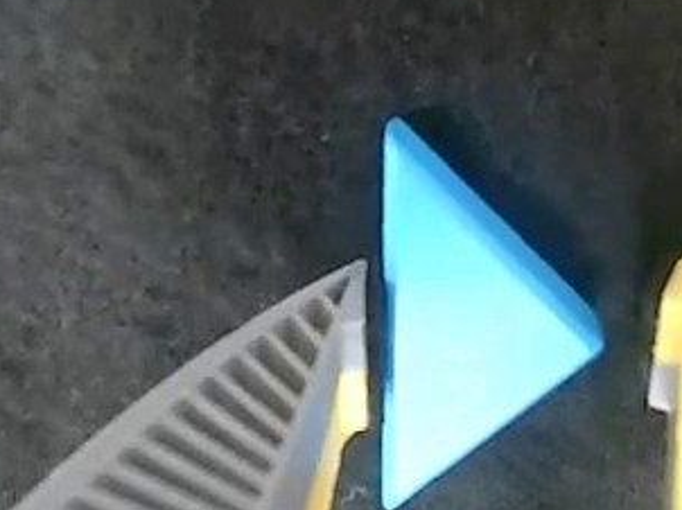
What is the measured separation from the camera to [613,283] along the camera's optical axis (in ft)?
0.376

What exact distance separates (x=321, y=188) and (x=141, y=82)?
22 mm

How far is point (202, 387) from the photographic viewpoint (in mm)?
103

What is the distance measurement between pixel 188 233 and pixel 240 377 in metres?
0.021

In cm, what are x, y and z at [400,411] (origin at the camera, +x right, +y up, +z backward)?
(0.7, -1.8, -12.2)

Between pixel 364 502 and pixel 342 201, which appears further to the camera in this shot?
pixel 364 502

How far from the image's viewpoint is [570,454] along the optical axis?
127mm

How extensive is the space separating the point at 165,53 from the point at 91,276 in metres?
0.030

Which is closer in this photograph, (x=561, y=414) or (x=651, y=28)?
(x=651, y=28)

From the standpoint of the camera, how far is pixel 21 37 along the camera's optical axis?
0.110 meters

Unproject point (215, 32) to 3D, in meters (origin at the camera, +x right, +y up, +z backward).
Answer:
(-0.013, 0.023, -0.106)

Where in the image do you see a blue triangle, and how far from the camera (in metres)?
(459,321), 0.116 metres

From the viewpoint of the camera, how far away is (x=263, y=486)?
0.307 ft

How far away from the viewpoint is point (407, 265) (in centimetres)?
11.4

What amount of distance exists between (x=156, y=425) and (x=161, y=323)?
0.028 m

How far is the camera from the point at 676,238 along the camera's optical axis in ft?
0.364

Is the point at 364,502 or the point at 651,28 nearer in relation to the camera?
the point at 651,28

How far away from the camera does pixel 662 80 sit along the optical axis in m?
0.102
